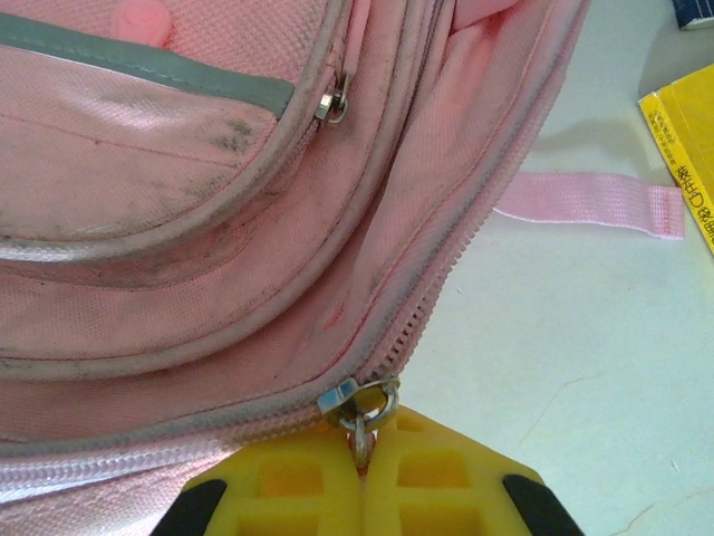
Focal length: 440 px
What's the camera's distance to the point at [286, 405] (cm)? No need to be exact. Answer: 8 cm
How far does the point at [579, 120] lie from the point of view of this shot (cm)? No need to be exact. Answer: 21 cm
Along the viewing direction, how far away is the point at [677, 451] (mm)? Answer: 198 mm
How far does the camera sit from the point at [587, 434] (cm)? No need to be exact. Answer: 19 cm
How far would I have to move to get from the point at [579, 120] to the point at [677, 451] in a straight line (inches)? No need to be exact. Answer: 6 in
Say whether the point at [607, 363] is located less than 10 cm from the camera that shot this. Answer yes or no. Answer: no
